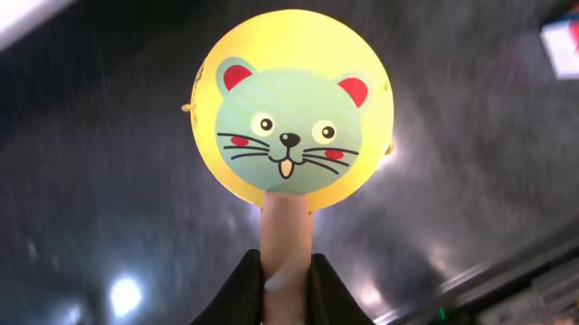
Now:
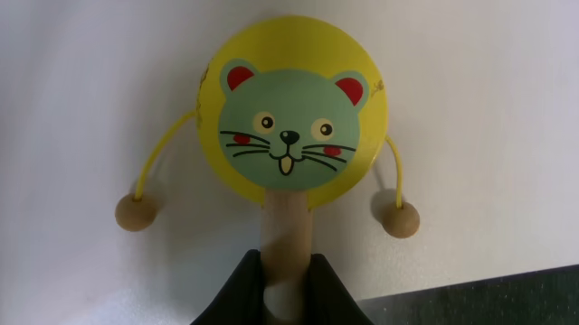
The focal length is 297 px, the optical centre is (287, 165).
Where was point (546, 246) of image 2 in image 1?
out of view
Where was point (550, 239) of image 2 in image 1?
out of view
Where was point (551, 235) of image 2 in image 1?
out of view
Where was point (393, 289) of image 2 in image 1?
out of view
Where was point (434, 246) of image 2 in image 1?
out of view
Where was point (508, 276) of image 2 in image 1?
out of view
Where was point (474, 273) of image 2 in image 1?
out of view
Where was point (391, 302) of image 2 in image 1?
out of view
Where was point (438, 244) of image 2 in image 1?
out of view
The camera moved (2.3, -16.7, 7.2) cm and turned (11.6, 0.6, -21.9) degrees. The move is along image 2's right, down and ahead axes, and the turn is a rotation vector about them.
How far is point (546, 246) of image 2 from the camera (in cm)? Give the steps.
In image 1: out of view, so can't triangulate
Depth ≈ 10.9 cm
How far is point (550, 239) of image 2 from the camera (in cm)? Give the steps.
In image 1: out of view, so can't triangulate
Depth ≈ 10.9 cm
